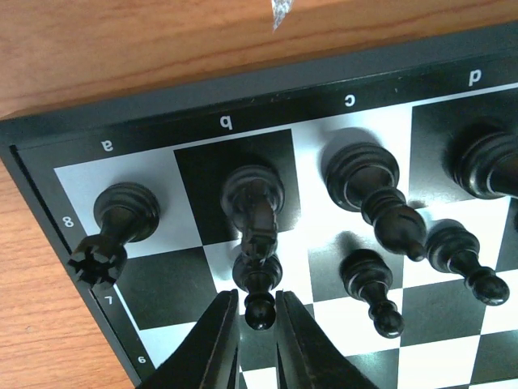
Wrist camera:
- bishop position in the image: [372, 185]
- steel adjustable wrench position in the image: not in view
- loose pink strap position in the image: can't see any loose pink strap
- sideways and up-down TCP shift to the black pawn at [259, 284]: 0 centimetres right; 1 centimetre up
- the knight fingertip range: 4 centimetres
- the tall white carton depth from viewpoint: not in the image
